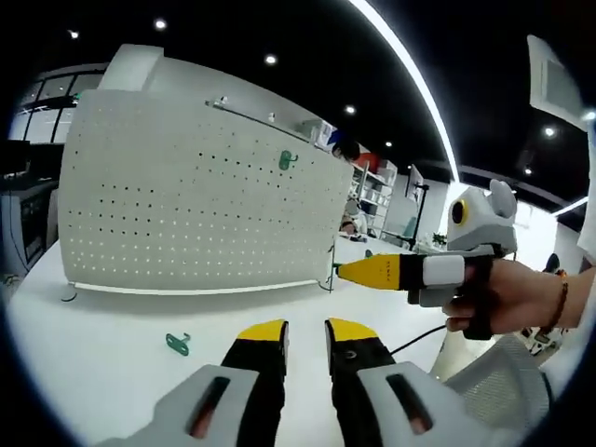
Of pixel <334, 337> and pixel <164, 151>, the more remote from the camera is pixel <164, 151>.
From the camera's viewpoint, the closer of pixel <367, 264> and pixel <427, 148> is pixel <367, 264>.
Measured in 3D, the distance from pixel <276, 212> to pixel <393, 314> is 42.1 cm.
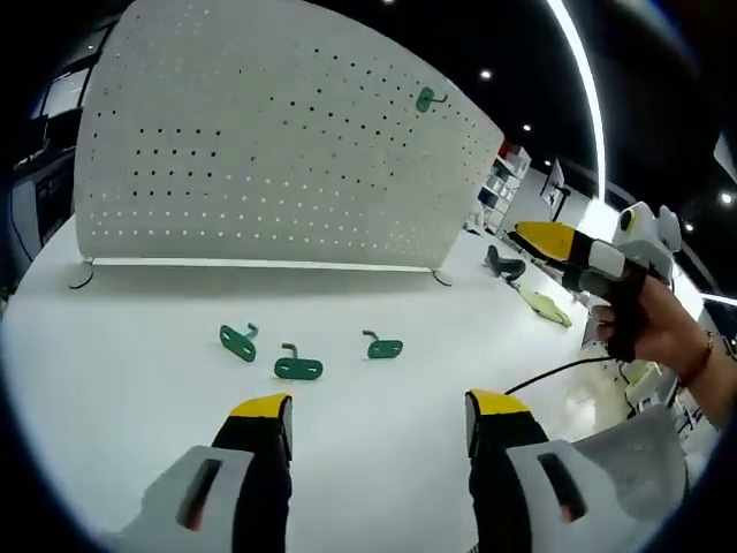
Of pixel <440, 322> and pixel <375, 118>, the more remote from the camera is pixel <440, 322>.
From the camera's viewpoint, the closer of pixel <484, 254> and pixel <420, 225> is pixel <420, 225>.
Measured in 3D, the distance from pixel <427, 280> to pixel <420, 225> is 12.6 cm.
